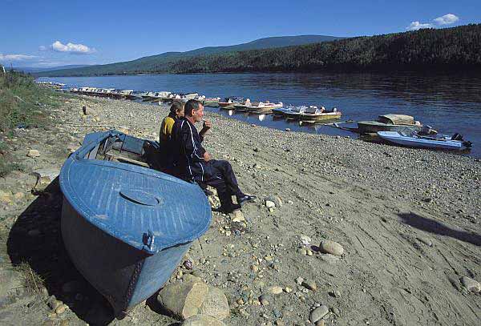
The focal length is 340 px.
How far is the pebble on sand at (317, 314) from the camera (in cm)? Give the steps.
Endpoints: (309, 319), (328, 307)
Real size: about 27.7 cm
Size in the image = sqrt((328 - 309)^2 + (319 - 307)^2) = 22 px
Depth = focal length * real size / size in the image = 340 * 27.7 / 22 = 428.1 cm
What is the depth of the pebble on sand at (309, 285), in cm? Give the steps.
Endpoints: (301, 282), (316, 287)
Real size: about 22.7 cm
Size in the image = sqrt((316 - 301)^2 + (287 - 282)^2) = 16 px
Depth = focal length * real size / size in the image = 340 * 22.7 / 16 = 482.4 cm
